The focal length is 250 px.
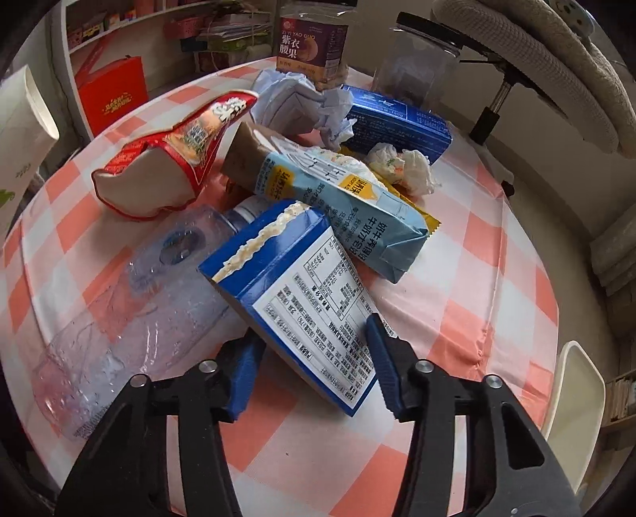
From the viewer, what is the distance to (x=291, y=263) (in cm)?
9.0

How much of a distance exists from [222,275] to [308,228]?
3.8 cm

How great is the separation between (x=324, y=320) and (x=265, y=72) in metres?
0.189

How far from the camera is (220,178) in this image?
18.5cm

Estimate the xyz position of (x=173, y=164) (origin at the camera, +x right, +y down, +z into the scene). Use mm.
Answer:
(-79, -52, 110)

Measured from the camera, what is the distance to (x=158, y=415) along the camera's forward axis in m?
0.056

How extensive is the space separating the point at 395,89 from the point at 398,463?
15.21 inches

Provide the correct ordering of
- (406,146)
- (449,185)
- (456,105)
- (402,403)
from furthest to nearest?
1. (456,105)
2. (449,185)
3. (406,146)
4. (402,403)

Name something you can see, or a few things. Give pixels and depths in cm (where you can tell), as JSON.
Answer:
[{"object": "dark blue box", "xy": [398, 119], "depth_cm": 17.8}, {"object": "white bin", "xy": [572, 401]}, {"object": "tissue", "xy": [402, 167], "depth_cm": 19.0}, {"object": "office chair", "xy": [537, 59]}, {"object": "crushed clear bottle", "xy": [130, 306]}, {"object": "light blue milk carton", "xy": [338, 199], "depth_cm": 11.3}]

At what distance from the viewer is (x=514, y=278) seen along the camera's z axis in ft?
0.587

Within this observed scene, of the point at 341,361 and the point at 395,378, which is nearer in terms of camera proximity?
the point at 395,378

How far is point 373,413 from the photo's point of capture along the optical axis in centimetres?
11.8

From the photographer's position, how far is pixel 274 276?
3.34 inches

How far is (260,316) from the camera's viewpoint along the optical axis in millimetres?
80

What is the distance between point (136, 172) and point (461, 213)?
0.269 metres

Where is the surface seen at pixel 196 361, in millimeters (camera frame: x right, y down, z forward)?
(-69, 58, 119)

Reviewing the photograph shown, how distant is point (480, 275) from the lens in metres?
0.175

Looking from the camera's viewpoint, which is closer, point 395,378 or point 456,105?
point 395,378
